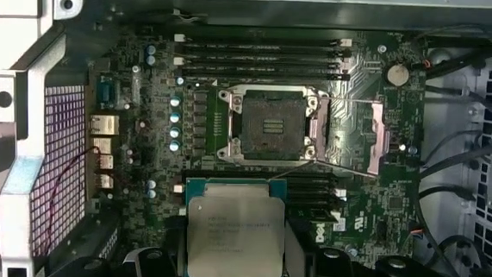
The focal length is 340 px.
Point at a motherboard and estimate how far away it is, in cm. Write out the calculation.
Location: (313, 108)
Edge pixels: (92, 136), (420, 151)
Span in pixels = sqrt((420 - 92)^2 + (151 - 136)^2) = 328 px
Real span: about 30.6 cm
Distance = focal length * real span / span in pixels = 340 * 30.6 / 328 = 31.7 cm
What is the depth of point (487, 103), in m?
0.324
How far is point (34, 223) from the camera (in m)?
0.189
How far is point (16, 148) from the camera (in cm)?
18.7
